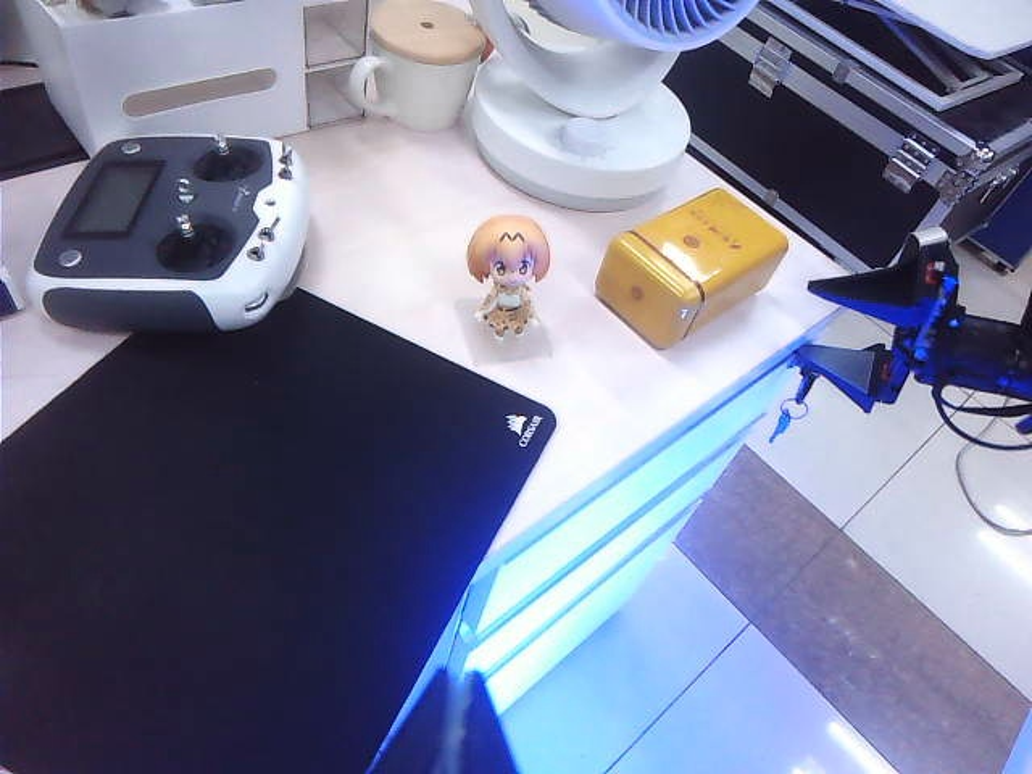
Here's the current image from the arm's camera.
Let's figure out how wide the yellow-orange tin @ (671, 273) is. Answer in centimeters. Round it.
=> Something like 9 centimeters.
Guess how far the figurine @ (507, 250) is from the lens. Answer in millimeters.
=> About 471 millimeters.
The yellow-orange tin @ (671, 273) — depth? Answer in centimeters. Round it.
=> Depth: 53 centimeters.
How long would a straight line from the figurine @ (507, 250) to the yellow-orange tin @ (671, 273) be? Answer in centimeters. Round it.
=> I'd say 13 centimeters.
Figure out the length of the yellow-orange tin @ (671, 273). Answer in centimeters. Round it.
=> 14 centimeters or so.
